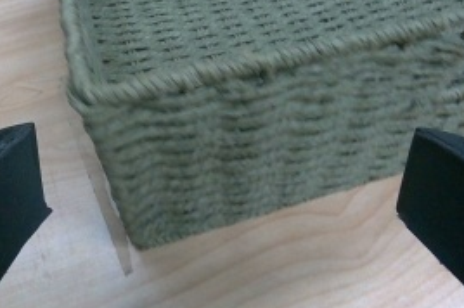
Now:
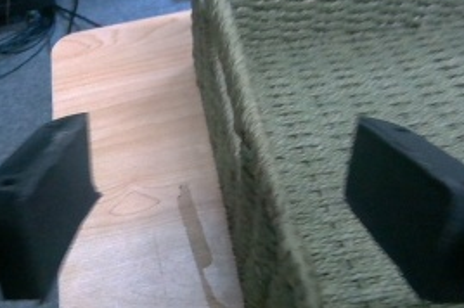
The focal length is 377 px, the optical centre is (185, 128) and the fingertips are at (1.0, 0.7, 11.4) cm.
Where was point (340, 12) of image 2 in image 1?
out of view
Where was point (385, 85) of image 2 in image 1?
out of view
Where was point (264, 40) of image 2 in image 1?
out of view
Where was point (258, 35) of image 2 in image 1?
out of view
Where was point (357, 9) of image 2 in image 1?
out of view
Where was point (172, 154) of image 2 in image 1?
[53, 56]
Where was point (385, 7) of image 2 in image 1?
out of view
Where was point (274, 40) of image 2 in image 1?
out of view
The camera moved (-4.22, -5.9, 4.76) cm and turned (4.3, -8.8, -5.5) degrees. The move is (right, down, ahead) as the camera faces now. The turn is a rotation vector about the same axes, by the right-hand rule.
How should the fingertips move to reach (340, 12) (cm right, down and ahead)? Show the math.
Match in image 1: out of view, so can't triangulate
Estimated depth: about 30.2 cm
Right of the camera = (x - centre x) * depth / focal length = (340 - 185) * 30.2 / 377 = 12.4 cm
Down from the camera = (y - centre y) * depth / focal length = (12 - 128) * 30.2 / 377 = -9.3 cm
From the fingertips = (right, down, depth) - fingertips = (12.4, -9.3, 30.2) - (1.0, 0.7, 11.4) = (11.4, -10.0, 18.8) cm
If I closed now, would that point be between the fingertips? no
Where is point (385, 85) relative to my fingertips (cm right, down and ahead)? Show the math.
Match in image 1: out of view, so can't triangulate
Estimated depth: about 28.0 cm
Right of the camera = (x - centre x) * depth / focal length = (385 - 185) * 28.0 / 377 = 14.9 cm
Down from the camera = (y - centre y) * depth / focal length = (85 - 128) * 28.0 / 377 = -3.2 cm
From the fingertips = (right, down, depth) - fingertips = (14.9, -3.2, 28.0) - (1.0, 0.7, 11.4) = (13.9, -3.9, 16.6) cm
If I closed now, would that point be between the fingertips? no
